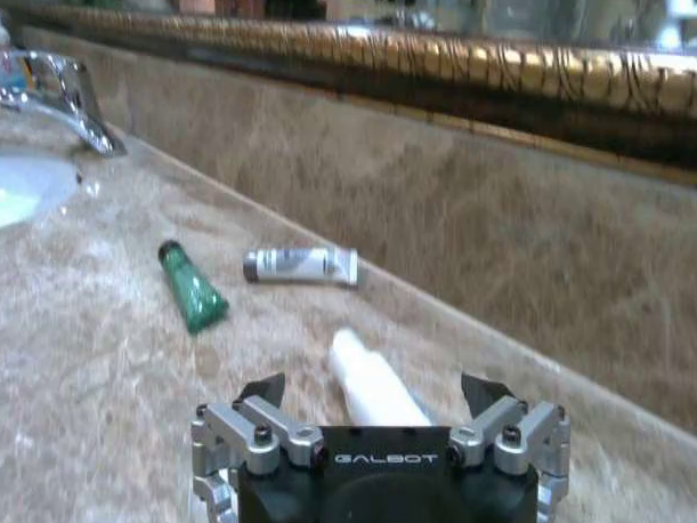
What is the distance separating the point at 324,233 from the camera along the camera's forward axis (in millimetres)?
440

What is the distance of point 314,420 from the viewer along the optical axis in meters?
0.26

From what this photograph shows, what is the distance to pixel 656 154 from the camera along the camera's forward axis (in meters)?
0.22

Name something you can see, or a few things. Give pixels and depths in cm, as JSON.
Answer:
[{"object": "dark green tube", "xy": [192, 287], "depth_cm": 34.2}, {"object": "white tube", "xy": [374, 385], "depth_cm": 23.0}]

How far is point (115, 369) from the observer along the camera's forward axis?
289 millimetres

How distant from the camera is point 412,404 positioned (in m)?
0.22

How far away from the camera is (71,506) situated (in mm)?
211

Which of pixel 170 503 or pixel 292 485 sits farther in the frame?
pixel 170 503

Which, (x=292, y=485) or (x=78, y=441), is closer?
(x=292, y=485)

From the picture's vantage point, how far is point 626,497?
0.21 metres

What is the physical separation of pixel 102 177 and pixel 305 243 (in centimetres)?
38.7

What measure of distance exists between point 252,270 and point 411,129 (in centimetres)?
18.5

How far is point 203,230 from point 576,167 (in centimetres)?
40.1

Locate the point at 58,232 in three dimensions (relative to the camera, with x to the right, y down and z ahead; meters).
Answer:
(-0.352, -0.026, 0.454)

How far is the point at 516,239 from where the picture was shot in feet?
0.95

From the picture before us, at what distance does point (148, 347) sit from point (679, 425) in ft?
1.28

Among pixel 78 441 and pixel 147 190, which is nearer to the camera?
pixel 78 441

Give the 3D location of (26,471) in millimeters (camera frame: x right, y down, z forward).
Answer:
(-194, 95, 226)
